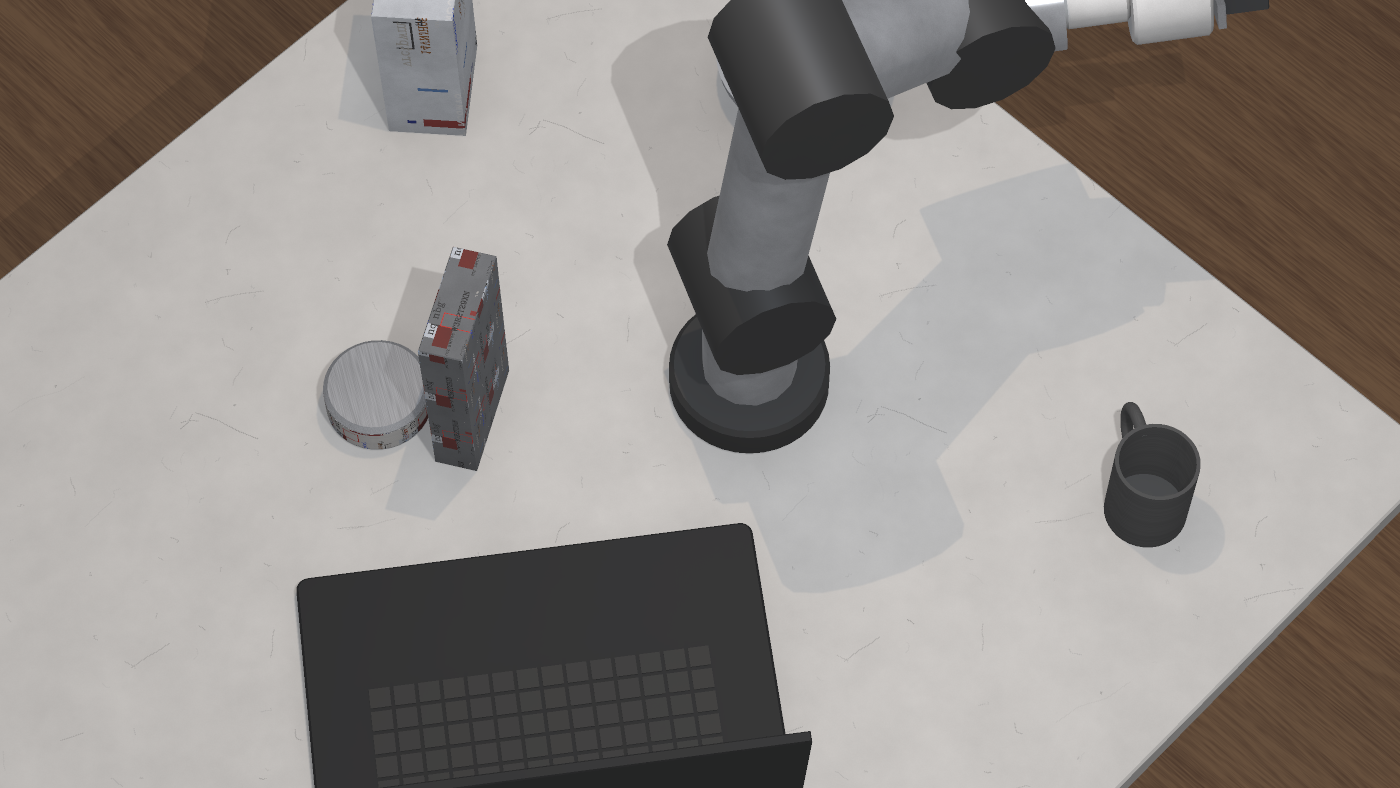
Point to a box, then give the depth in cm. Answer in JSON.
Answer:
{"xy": [464, 358], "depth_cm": 254.4}

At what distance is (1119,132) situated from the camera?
12.908ft

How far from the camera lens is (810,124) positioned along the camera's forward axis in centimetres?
231.2

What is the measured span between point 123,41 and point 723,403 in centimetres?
154.4

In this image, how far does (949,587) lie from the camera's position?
265.1 cm

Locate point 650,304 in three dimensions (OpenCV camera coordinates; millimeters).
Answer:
(-40, -73, 2771)

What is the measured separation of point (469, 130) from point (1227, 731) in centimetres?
119.9

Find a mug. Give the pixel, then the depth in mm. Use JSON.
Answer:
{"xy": [1150, 481], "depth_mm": 2690}

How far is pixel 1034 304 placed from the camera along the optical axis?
9.088 feet

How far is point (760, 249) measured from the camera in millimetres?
2482

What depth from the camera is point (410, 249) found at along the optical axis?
9.175 feet

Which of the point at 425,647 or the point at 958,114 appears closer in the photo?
the point at 425,647

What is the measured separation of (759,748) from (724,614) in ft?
0.96

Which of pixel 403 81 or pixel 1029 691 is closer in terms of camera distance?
pixel 1029 691

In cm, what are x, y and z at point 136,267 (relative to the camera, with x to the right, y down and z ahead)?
(-46.4, -10.4, 278.9)

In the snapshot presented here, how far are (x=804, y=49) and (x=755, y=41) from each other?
0.04m

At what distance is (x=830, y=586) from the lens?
2.65 meters

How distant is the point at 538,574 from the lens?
2644mm

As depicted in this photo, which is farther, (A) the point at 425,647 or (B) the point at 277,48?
(B) the point at 277,48
